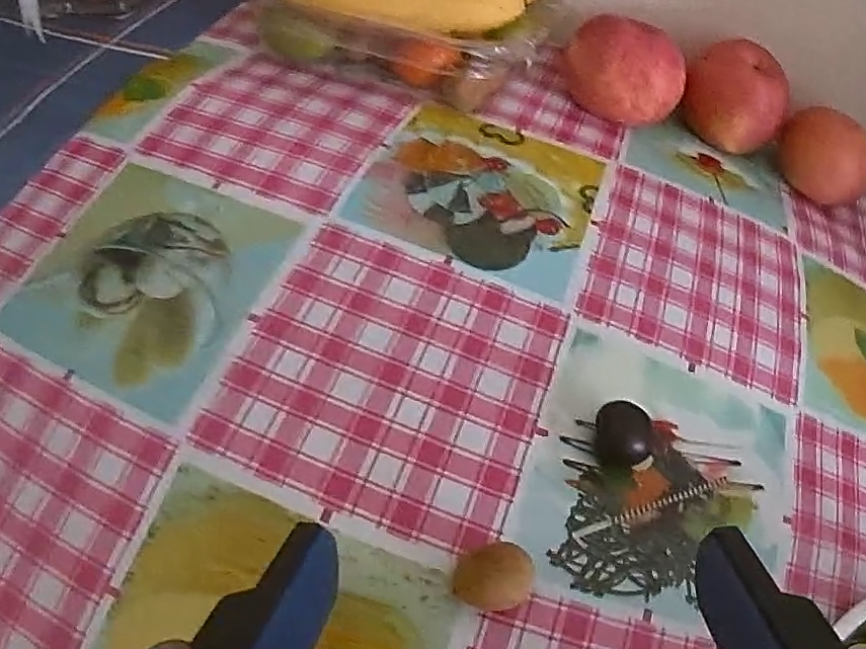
Planning a pinch grasp on the brown fruit at (496, 574): how wide is it?

2.7 centimetres

What's the camera depth reading for the brown fruit at (496, 574)?

19.5 centimetres

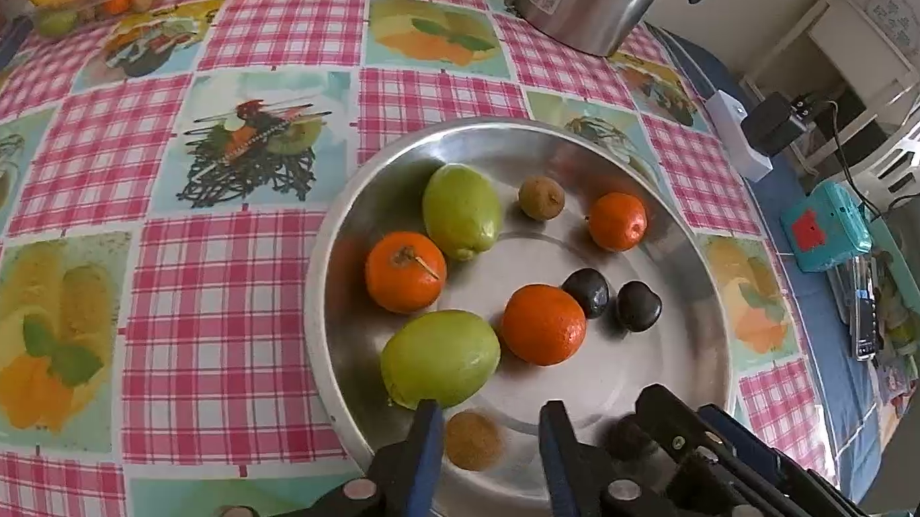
What's the camera depth reading for the round steel tray at (496, 513)?

16.1 centimetres

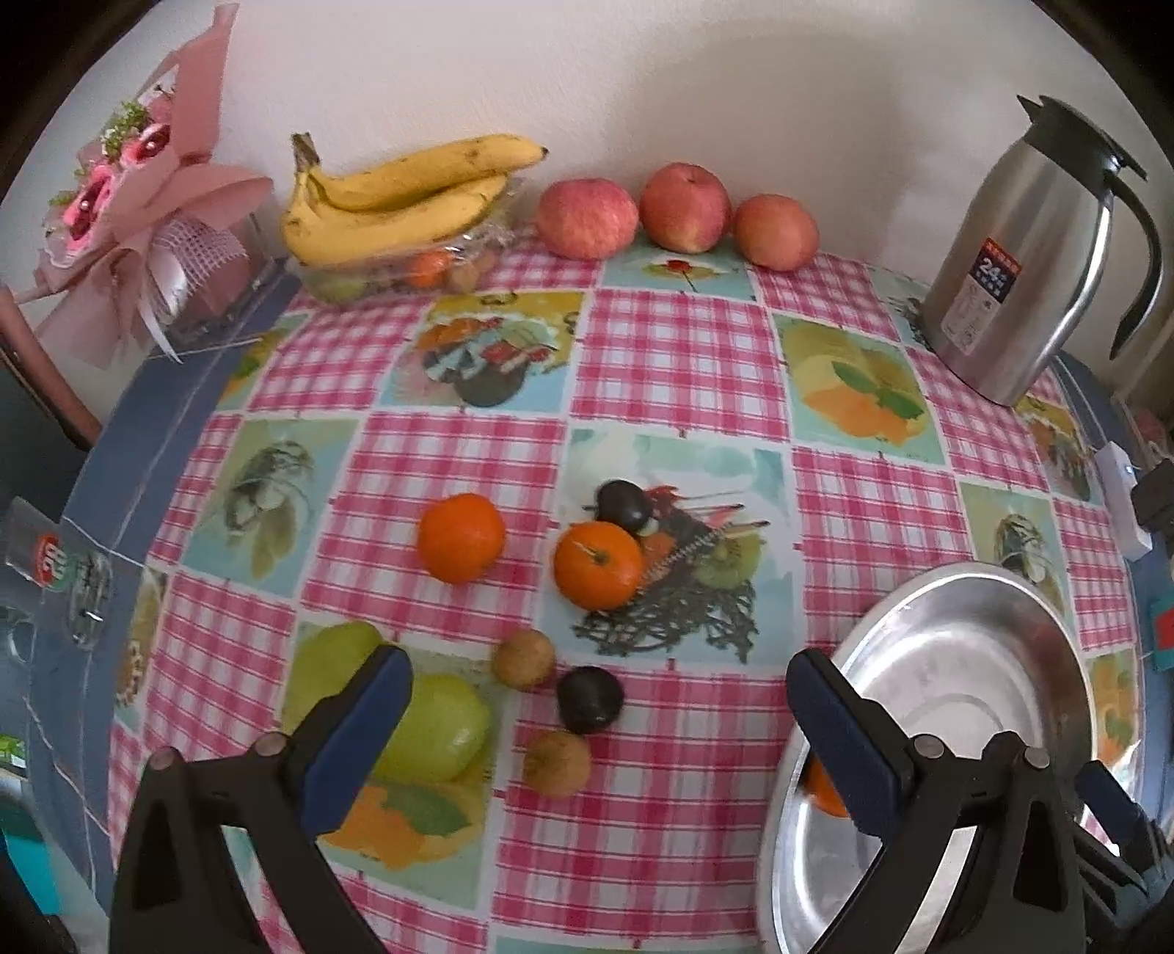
What's the camera depth reading for the orange at (462, 531)?

17.5 centimetres

